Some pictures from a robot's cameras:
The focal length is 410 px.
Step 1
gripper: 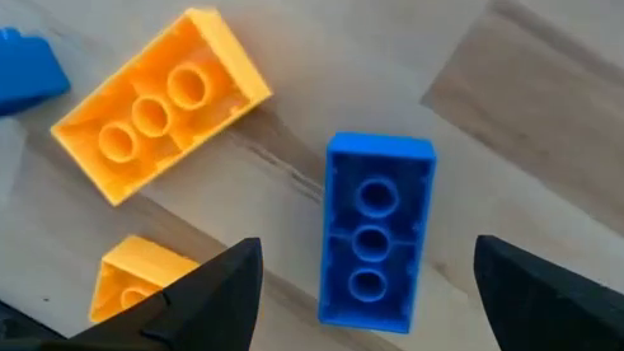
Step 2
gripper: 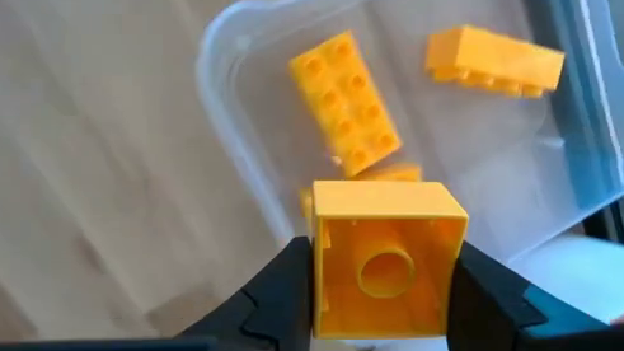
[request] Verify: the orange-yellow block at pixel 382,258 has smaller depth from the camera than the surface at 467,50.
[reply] Yes
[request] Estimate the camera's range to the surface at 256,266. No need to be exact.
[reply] Depth: 235 millimetres.
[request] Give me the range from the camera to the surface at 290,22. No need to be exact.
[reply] That's 214 millimetres.
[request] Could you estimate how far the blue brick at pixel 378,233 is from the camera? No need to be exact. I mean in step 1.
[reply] It's roughly 130 millimetres from the lens.
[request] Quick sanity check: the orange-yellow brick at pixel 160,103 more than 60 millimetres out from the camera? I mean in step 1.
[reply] Yes
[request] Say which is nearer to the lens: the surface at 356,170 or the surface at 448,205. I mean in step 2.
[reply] Going with the surface at 448,205.
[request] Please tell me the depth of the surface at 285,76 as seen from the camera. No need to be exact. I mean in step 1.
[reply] Looks like 140 millimetres.
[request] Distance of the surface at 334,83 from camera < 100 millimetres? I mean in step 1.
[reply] No
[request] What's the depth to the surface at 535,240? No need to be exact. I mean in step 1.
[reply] 144 millimetres or so.
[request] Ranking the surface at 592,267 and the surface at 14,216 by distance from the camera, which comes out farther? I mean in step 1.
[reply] The surface at 14,216.
